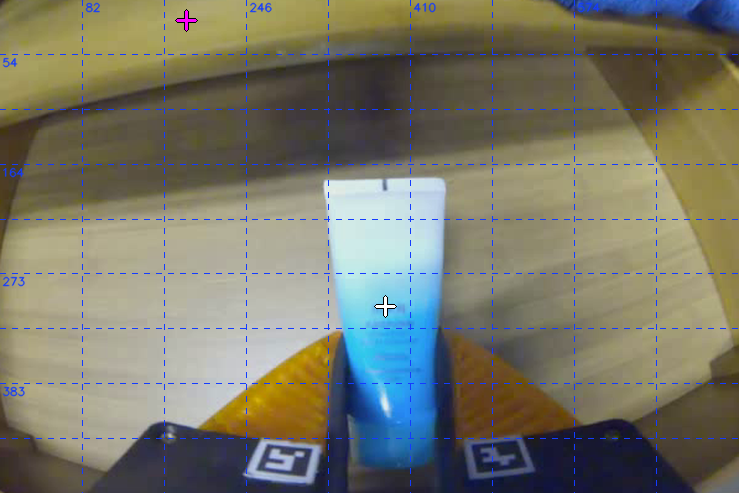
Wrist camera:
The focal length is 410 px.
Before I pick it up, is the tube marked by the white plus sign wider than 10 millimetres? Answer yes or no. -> Yes.
